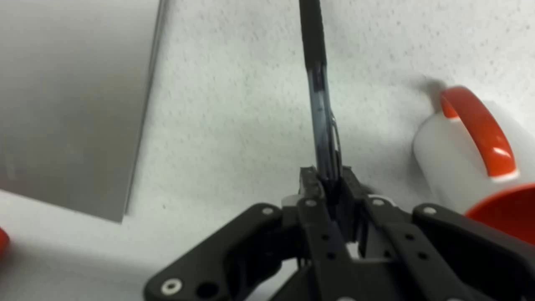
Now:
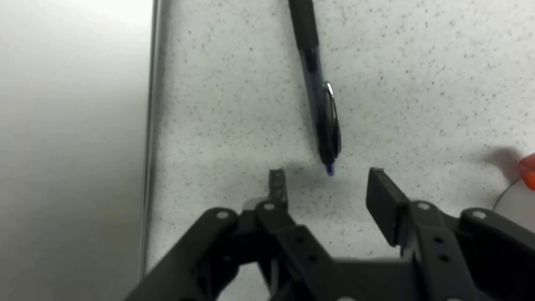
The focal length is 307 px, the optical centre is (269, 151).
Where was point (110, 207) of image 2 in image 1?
[119, 66]
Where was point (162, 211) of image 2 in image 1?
[160, 80]
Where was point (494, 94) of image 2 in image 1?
[438, 32]
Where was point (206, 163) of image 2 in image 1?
[200, 45]
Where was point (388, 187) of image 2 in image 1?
on the gripper
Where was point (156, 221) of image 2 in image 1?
[154, 88]
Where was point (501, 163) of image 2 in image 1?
[431, 93]
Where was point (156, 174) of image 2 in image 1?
[159, 46]
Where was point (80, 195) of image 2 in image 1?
[95, 50]
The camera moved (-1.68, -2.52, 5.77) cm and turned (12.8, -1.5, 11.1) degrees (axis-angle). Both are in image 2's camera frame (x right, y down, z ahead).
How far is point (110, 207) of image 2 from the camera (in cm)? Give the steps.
Match in image 1: (119, 66)
Lens distortion: small
Without the rotation = (119, 66) rotated by (-12.8, 1.5, -11.1) degrees = (126, 165)
Disparity in y = 165 - 207 = -42 px
Pixels from centre = 165 - 151 = 14 px
Depth = (focal length * move down - pixels from centre * move ahead) / disparity = (307 * (-2.52) - 14 * 5.77) / (-42) = (-773.64 - 80.78) / (-42) = -854.42 / (-42) = 20.3 cm
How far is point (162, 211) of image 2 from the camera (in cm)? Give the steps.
Match in image 1: (160, 80)
Lens distortion: small
Without the rotation = (160, 80) rotated by (-12.8, 1.5, -11.1) degrees = (166, 170)
Disparity in y = 170 - 211 = -41 px
Pixels from centre = 170 - 151 = 19 px
Depth = (focal length * move down - pixels from centre * move ahead) / disparity = (307 * (-2.52) - 19 * 5.77) / (-41) = (-773.64 - 109.63) / (-41) = -883.27 / (-41) = 21.5 cm
